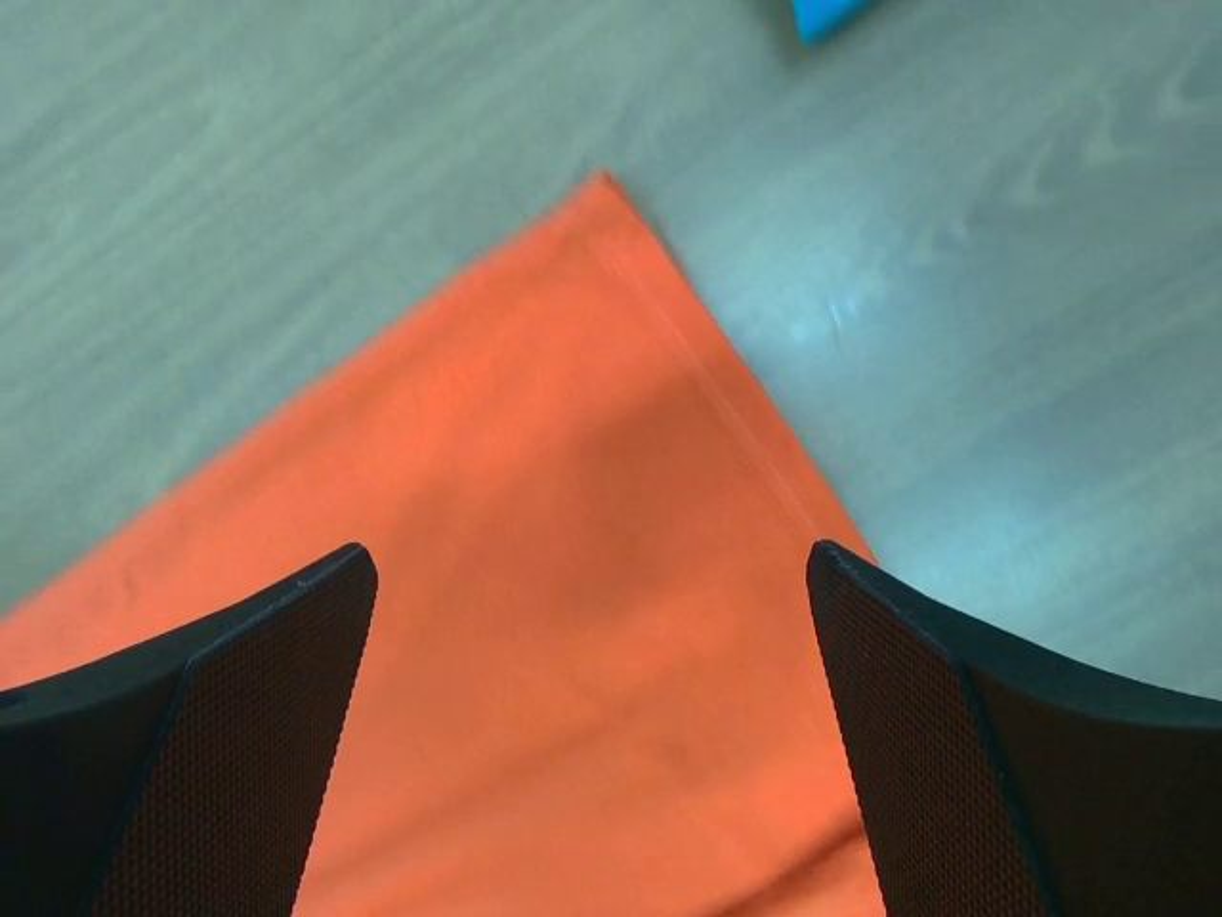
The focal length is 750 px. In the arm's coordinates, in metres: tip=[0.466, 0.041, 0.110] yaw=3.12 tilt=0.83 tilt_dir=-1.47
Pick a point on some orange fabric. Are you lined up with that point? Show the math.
Orange fabric: at (592, 730)
Spot straight below the gripper: (636, 511)
Offset right in the picture: about -0.015 m
Offset up in the picture: about -0.073 m
Picture right, in the arm's axes = (cos(yaw), sin(yaw)) = (cos(3.12), sin(3.12)) = (-1.000, 0.022)
Picture up, in the arm's axes = (-sin(yaw), cos(yaw)) = (-0.022, -1.000)
Move = offset right * picture right + offset up * picture up = -0.015 * (-1.000, 0.022) + (-0.073) * (-0.022, -1.000) = (0.017, 0.073) m
Target = tip + move = (0.466, 0.041) + (0.017, 0.073) = (0.483, 0.114) m
Length of the move = sqrt(0.017^2 + 0.073^2) = 0.075 m
Lined up (within 0.02 m)? 0.075 >= 0.02, so no
